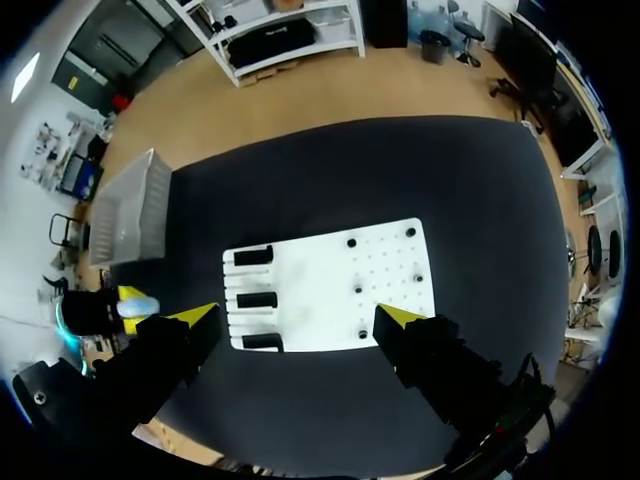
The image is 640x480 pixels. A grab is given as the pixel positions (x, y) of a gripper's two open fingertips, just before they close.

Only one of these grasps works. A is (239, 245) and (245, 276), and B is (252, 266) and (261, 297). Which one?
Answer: A

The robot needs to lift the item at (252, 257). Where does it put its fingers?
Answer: [[257, 244], [259, 272]]

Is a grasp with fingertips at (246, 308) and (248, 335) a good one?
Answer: No

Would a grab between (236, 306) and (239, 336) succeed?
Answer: No

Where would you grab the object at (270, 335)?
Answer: [[265, 326], [269, 353]]

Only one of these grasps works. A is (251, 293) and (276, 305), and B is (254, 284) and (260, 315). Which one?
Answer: B

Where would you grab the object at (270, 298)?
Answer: [[262, 285], [265, 313]]

